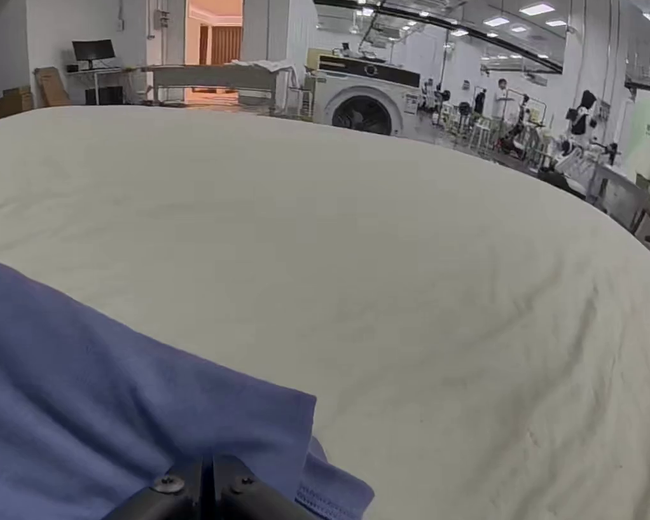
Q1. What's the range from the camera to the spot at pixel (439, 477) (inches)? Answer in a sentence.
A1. The distance from the camera to the spot at pixel (439, 477) is 5.5 in.

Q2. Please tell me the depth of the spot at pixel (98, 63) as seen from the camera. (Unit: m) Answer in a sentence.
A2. The distance between the lens and the spot at pixel (98, 63) is 4.533 m.

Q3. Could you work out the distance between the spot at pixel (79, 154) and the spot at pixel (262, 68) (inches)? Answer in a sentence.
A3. The actual distance between the spot at pixel (79, 154) and the spot at pixel (262, 68) is close to 62.1 in.

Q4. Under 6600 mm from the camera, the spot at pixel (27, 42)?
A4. Yes

